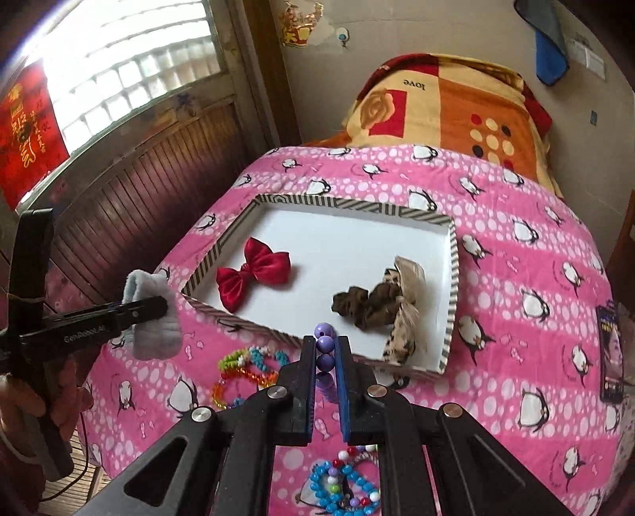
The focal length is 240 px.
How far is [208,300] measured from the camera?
32.2cm

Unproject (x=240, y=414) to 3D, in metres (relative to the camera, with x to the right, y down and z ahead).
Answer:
(-0.025, 0.042, 0.066)

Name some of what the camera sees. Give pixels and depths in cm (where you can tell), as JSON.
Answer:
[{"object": "purple bead bracelet", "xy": [325, 343]}, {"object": "phone", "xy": [611, 353]}, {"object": "pink penguin blanket", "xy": [535, 278]}, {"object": "orange blanket", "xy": [448, 107], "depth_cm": 40.3}]

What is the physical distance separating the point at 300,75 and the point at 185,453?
0.92 meters

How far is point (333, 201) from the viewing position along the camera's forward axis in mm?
367

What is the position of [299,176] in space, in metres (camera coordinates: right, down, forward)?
(-0.041, -0.217, 0.473)

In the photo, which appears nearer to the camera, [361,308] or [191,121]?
[361,308]

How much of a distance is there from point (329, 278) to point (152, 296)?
21.0 cm

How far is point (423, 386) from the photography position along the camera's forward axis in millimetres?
214

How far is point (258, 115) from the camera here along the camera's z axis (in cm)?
64.6

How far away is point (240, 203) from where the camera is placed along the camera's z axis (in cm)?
44.7

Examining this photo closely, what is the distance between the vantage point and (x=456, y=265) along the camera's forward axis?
256 millimetres

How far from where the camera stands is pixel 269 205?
420 millimetres

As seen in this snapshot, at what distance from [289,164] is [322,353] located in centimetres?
49.9

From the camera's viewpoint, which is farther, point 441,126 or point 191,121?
point 191,121

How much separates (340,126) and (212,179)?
461mm

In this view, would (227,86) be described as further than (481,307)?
Yes

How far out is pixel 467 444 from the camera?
1.93 inches
